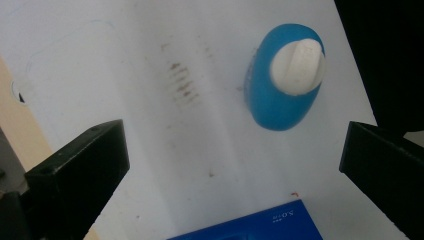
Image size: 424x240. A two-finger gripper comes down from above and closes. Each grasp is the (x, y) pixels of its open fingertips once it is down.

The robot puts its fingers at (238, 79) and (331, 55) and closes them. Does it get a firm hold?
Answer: Yes

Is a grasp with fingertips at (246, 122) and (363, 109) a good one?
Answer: No

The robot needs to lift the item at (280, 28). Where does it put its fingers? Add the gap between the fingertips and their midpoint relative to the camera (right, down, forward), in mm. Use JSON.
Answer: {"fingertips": [[244, 81], [332, 79]], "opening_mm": 62, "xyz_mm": [55, -29, 157]}

